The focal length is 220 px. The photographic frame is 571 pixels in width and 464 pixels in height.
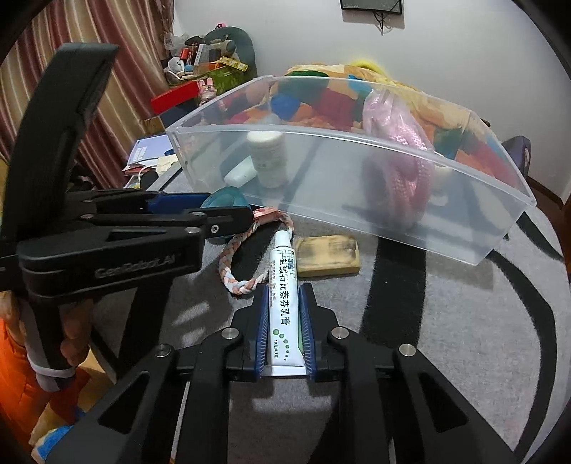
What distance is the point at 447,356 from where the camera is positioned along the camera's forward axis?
85 mm

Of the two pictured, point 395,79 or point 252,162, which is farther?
point 395,79

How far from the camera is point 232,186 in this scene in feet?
0.550

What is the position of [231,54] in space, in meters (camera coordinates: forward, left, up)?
(1.244, 0.383, 1.426)

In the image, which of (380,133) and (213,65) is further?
(213,65)

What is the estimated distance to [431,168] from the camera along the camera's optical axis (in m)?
0.086

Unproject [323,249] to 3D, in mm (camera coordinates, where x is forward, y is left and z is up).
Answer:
(132, -26, -8)

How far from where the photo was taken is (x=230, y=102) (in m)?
0.185

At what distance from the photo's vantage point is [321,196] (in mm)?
140

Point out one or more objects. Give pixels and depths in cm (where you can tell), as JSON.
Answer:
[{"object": "braided cord", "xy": [243, 257]}, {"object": "tan block", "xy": [329, 256], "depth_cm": 12.9}, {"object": "white ointment tube", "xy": [283, 296], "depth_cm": 10.8}, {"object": "bagged pink rope", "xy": [403, 168]}, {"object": "white-lidded jar", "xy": [268, 156], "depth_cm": 12.9}, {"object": "clear plastic bin", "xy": [356, 200]}]

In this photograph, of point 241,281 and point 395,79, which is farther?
point 395,79

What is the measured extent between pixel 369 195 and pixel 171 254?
0.108 m

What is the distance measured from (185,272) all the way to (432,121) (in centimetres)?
26.1

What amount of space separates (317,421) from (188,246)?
0.341ft

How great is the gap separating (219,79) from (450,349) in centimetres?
177.3

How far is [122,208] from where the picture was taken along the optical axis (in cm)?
12.6

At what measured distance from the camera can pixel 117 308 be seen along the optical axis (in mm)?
133

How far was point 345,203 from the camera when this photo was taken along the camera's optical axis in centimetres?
13.4
